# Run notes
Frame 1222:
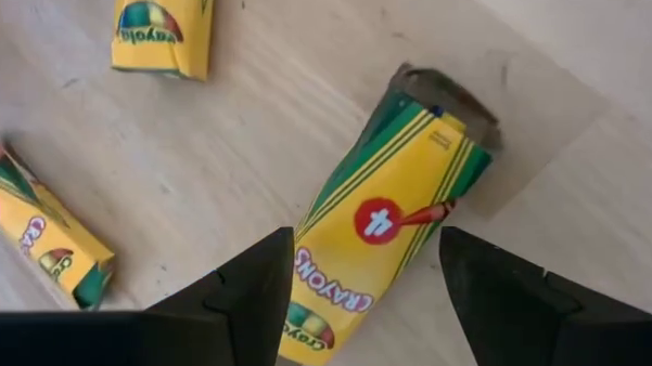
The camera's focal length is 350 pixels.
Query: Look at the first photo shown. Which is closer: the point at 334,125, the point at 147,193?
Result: the point at 334,125
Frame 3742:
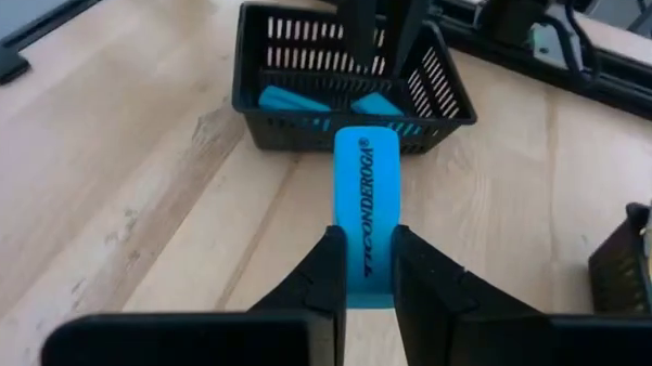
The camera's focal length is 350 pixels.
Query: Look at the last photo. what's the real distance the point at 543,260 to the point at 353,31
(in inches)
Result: ~7.8 inches
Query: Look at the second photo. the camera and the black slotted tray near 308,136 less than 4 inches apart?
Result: nope
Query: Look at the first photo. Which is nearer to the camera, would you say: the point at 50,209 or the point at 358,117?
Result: the point at 358,117
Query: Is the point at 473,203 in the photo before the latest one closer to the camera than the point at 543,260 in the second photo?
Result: yep
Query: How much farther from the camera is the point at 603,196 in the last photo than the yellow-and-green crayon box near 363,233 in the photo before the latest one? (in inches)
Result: 7.0 inches
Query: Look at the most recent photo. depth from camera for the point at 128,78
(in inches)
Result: ~10.7 inches
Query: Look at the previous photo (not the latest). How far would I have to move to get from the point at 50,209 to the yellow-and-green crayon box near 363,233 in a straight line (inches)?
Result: ~6.1 inches
